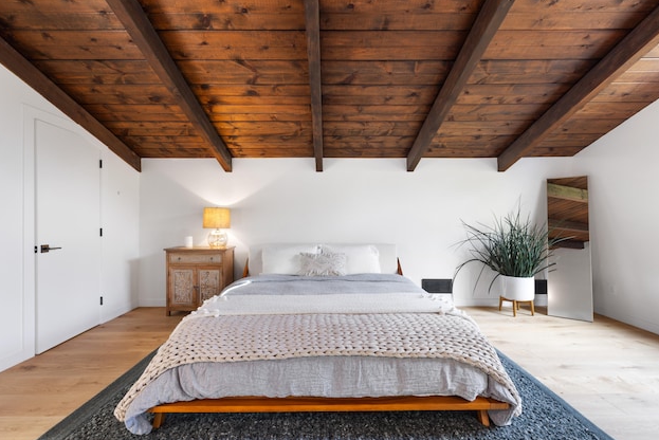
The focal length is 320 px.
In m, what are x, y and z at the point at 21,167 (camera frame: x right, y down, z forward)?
(-2.47, -0.42, 2.56)

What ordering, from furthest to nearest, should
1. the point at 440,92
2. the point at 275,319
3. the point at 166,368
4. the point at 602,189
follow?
the point at 602,189 → the point at 440,92 → the point at 275,319 → the point at 166,368

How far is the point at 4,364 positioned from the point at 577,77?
5132mm

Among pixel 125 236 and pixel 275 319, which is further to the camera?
pixel 125 236

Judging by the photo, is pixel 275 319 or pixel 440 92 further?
pixel 440 92

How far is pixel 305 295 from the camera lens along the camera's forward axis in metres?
2.43

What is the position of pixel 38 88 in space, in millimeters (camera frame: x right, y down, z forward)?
(-2455, -1112, 2695)

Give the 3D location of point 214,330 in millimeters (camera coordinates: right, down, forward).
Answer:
(-643, 616, 1787)

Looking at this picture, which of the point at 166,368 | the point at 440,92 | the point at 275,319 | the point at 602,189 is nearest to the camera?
the point at 166,368

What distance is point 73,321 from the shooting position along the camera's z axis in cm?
306

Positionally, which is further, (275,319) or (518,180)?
(518,180)

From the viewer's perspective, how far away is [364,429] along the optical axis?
5.58 ft

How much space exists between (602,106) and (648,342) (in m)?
2.25

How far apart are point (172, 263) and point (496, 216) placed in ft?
13.0

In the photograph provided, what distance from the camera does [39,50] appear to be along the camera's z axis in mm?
2508

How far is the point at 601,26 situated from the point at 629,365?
2.53m

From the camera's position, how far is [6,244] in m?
2.44

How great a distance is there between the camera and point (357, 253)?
3.63 metres

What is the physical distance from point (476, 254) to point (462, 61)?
2.48 metres

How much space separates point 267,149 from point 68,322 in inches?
104

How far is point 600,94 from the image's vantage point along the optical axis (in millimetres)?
3024

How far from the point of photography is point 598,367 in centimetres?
241

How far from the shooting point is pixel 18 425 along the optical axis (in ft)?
5.68
